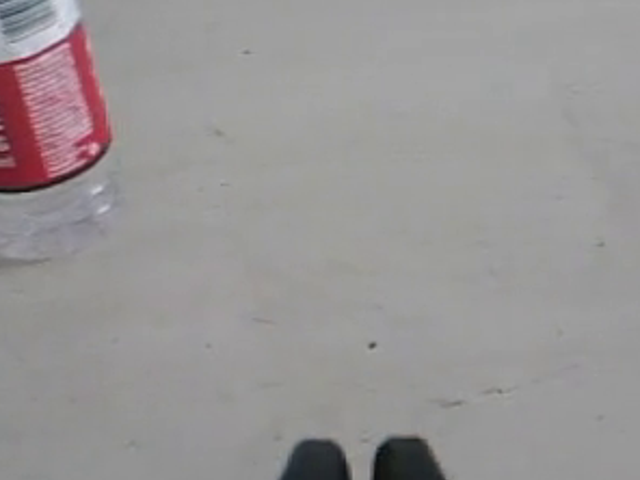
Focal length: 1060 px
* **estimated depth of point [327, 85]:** 0.510 meters
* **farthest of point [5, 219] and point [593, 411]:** point [5, 219]
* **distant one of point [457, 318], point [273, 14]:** point [273, 14]
